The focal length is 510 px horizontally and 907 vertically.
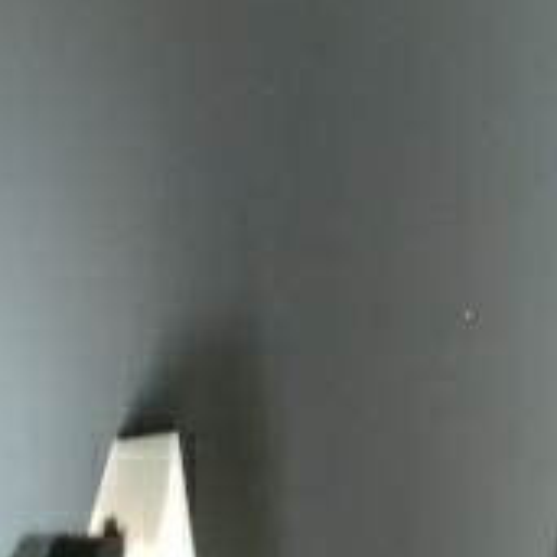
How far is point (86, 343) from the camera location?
159 millimetres

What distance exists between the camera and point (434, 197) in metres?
0.143

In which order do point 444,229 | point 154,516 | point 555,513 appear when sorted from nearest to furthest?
point 154,516
point 444,229
point 555,513

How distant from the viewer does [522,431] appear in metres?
0.162

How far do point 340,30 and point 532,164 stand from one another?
5.8cm

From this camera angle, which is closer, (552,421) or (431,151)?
(431,151)

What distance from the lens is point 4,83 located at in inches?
5.52

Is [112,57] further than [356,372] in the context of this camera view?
No

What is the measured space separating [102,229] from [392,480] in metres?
0.100

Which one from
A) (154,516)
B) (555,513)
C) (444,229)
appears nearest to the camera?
(154,516)

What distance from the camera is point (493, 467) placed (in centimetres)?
16.5

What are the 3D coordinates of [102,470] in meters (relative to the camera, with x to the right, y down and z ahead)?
(-0.057, 0.035, 0.171)

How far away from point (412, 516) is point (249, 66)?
3.91 inches

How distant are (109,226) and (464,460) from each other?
11.7 cm

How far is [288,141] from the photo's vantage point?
0.463 ft

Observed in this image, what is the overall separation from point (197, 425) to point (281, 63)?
70mm

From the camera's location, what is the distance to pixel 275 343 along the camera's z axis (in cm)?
15.7

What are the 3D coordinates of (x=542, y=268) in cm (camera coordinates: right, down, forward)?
(7.7, -0.2, 14.7)

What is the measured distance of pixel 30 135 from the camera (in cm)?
14.4

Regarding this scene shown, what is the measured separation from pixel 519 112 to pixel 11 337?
5.95 inches

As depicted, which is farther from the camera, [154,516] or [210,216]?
[210,216]

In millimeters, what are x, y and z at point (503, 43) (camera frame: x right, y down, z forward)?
(59, -34, 133)

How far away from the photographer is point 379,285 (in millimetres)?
151
